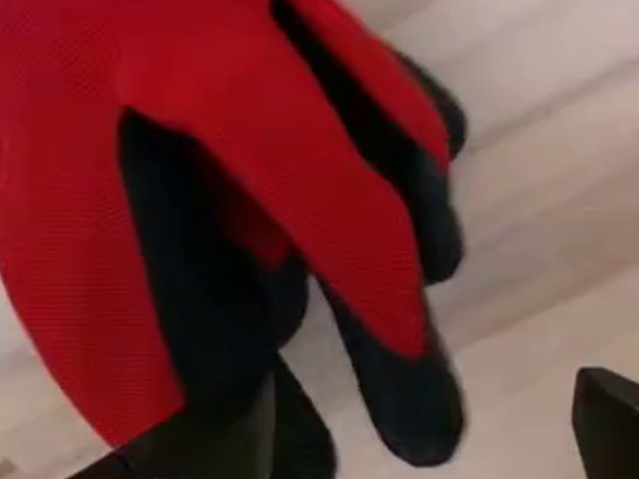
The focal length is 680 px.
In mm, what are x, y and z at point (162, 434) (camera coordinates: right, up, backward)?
(-19, -24, -82)

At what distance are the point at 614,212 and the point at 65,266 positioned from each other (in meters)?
0.14

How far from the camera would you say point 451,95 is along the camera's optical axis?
16.5 cm

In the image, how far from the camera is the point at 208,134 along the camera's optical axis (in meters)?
0.10

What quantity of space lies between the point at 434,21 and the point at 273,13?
0.06 m

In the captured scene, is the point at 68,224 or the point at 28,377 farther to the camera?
the point at 28,377

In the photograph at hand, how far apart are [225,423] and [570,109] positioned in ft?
0.41

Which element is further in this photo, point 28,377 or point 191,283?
point 28,377

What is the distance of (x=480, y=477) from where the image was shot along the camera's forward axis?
19.9cm

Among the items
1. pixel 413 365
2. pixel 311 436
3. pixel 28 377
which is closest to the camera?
pixel 413 365

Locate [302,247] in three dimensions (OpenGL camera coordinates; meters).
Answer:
(-0.002, -0.001, -0.097)

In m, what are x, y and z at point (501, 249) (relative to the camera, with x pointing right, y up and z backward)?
(0.049, -0.003, -0.178)

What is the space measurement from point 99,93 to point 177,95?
0.01m

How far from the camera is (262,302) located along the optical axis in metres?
0.12

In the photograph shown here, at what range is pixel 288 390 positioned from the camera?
131 mm

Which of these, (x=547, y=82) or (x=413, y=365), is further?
(x=547, y=82)

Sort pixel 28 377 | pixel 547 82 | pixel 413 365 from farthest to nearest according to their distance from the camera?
pixel 28 377 > pixel 547 82 > pixel 413 365

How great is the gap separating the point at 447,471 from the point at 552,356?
1.87 inches

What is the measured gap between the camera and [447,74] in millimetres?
164

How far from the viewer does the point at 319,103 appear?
0.11 metres

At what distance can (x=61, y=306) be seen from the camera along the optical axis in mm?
113

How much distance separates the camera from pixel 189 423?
0.277 feet

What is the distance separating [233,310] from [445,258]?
0.126 ft
